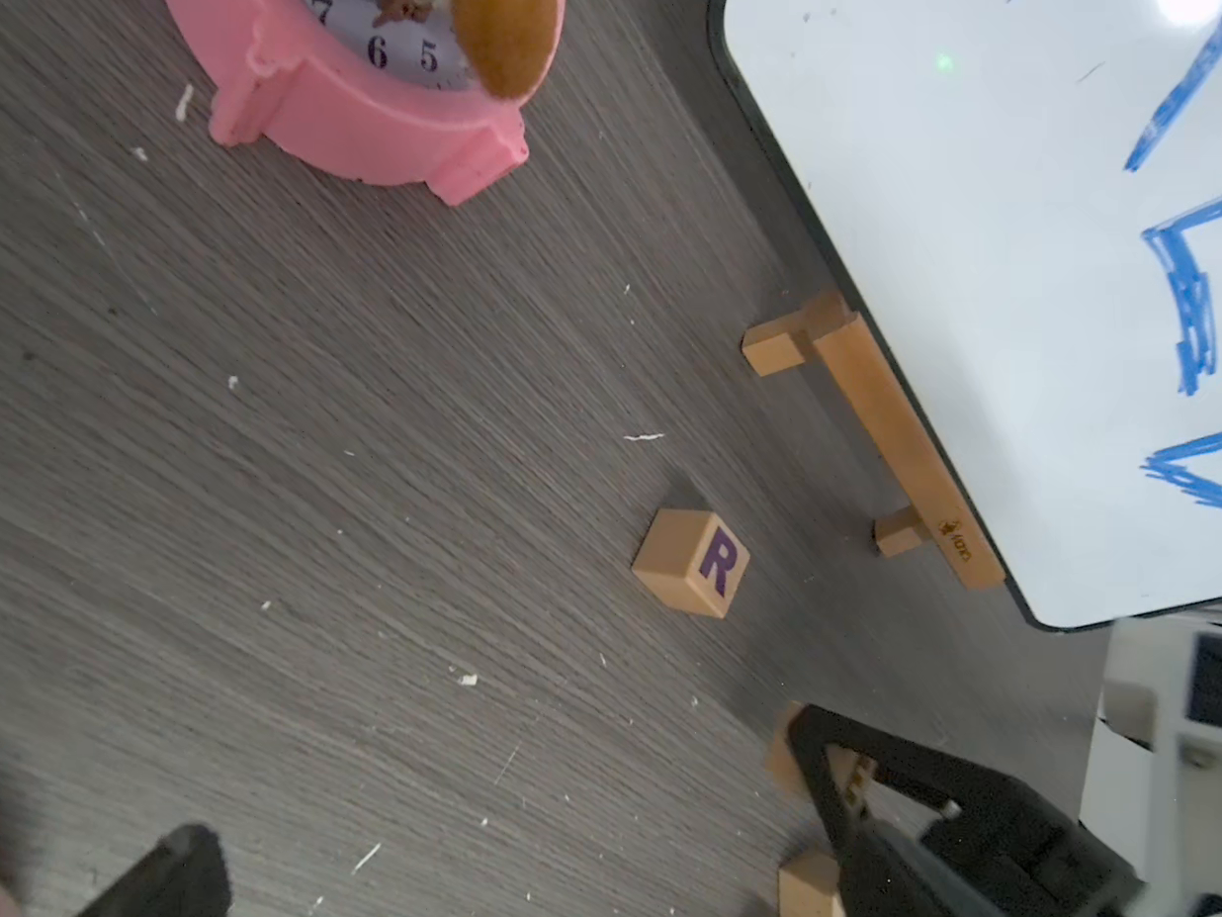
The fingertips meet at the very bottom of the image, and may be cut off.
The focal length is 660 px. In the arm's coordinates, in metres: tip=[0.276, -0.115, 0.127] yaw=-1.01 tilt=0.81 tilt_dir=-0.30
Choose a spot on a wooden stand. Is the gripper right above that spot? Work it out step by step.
Wooden stand: pixel (879, 410)
Where the gripper would land: (263, 694)
Offset right in the image: about 0.241 m
Offset up in the image: about 0.087 m
Image right, in the arm's axes = (cos(yaw), sin(yaw)) = (cos(-1.01), sin(-1.01)) = (0.532, -0.847)
Image up, in the arm's axes = (-sin(yaw), cos(yaw)) = (0.847, 0.532)
Move = offset right * image right + offset up * image up = 0.241 * (0.532, -0.847) + 0.087 * (0.847, 0.532) = (0.202, -0.158) m
New position = tip + move = (0.276, -0.115) + (0.202, -0.158) = (0.478, -0.273) m
Length of the move = sqrt(0.202^2 + (-0.158)^2) = 0.256 m
Lined up (within 0.02 m)? 0.256 >= 0.02, so no
